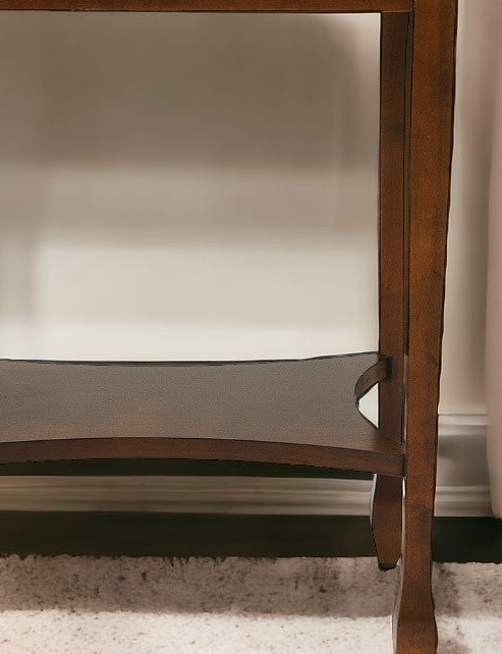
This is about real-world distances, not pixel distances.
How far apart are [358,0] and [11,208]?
55 centimetres

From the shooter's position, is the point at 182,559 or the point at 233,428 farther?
the point at 182,559

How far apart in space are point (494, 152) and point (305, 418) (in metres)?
0.31

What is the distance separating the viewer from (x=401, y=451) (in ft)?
4.00

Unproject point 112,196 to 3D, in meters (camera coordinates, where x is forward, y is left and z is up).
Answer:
(1.49, 0.15, 0.14)

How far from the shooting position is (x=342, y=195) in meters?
1.50

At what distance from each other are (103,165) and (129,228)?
8cm

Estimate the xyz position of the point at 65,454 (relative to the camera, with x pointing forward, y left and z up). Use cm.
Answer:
(121, 16, -11)

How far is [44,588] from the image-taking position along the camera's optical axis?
4.63 ft

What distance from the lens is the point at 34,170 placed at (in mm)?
1475

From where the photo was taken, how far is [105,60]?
1.44 meters

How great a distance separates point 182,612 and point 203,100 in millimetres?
535

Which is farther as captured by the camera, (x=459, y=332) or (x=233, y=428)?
(x=459, y=332)

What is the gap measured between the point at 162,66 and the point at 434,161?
0.42 m

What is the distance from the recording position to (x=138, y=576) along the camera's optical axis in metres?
1.44

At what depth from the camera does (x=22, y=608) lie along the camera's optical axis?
1375mm

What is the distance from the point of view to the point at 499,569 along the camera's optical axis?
1472 millimetres

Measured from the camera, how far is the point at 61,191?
1.48 metres

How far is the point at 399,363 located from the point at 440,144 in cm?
31

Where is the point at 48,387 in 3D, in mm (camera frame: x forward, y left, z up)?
(1328, 198, -59)
